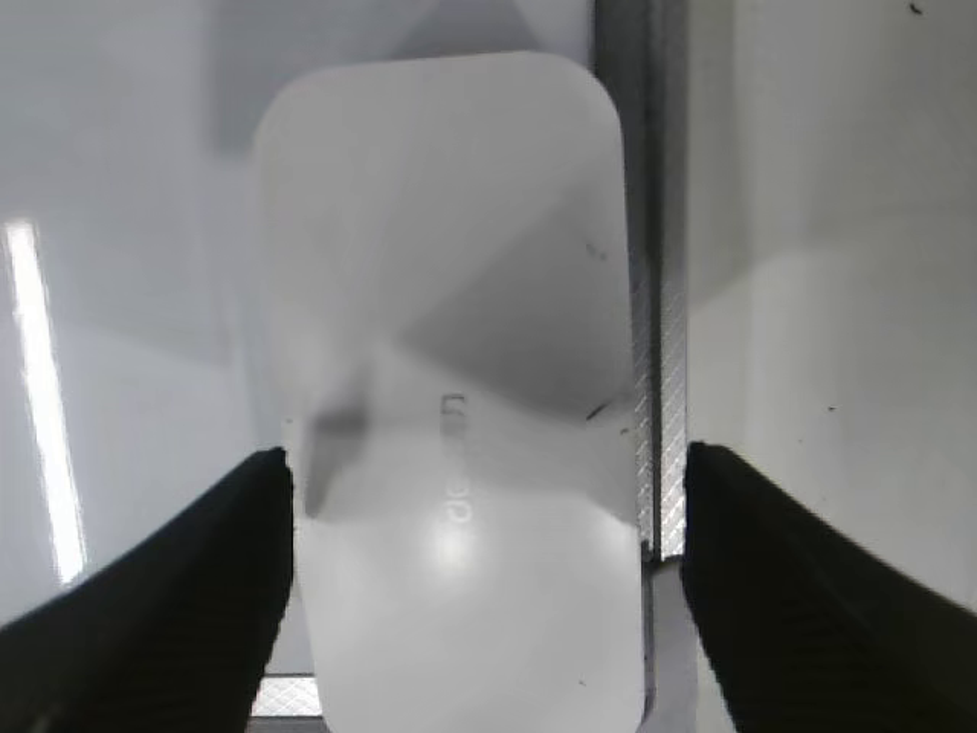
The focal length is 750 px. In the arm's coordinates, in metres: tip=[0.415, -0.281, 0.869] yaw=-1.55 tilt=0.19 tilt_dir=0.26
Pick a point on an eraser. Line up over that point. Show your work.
Eraser: at (460, 382)
Going straight down, the gripper lands at: (485, 479)
Error right in the image ≈ -0.005 m
Error up in the image ≈ 0.017 m
Image right, in the arm's axes = (cos(yaw), sin(yaw)) = (cos(-1.55), sin(-1.55)) = (0.021, -1.000)
Image up, in the arm's axes = (-sin(yaw), cos(yaw)) = (1.000, 0.021)
Move = error right × image right + error up × image up = -0.005 × (0.021, -1.000) + 0.017 × (1.000, 0.021) = (0.017, 0.005) m
Target = tip + move = (0.415, -0.281) + (0.017, 0.005) = (0.432, -0.276) m
Distance to move = √(0.017² + 0.005²) = 0.018 m
Lined up already (within 0.02 m)? 0.018 < 0.02, so yes
